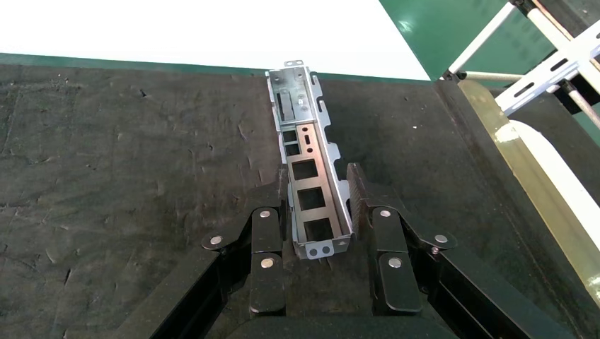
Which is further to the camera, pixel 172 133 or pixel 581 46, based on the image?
pixel 581 46

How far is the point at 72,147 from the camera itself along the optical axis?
0.17 meters

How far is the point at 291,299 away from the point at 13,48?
224 millimetres

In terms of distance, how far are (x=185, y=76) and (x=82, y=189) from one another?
96 millimetres

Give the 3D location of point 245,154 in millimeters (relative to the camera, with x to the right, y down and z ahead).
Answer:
(-36, -12, 197)

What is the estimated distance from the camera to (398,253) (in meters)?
0.10

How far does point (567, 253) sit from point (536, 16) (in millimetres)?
823

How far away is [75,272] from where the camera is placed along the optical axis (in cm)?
14.3

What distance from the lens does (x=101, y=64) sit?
0.657 feet

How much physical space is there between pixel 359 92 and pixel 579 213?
280 millimetres

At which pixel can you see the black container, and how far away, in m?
(127, 156), 0.174 m

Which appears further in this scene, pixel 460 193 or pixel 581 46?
pixel 581 46

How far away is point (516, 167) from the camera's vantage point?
26.1cm

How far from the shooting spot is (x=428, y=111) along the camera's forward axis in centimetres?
27.0

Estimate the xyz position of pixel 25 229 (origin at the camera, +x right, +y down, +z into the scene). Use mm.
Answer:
(-131, 27, 145)

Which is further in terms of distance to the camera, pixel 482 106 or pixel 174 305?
pixel 482 106

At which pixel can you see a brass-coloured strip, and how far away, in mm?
(538,191), 253 mm

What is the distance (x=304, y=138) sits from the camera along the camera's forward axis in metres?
0.20

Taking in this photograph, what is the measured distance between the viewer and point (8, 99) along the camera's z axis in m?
0.17
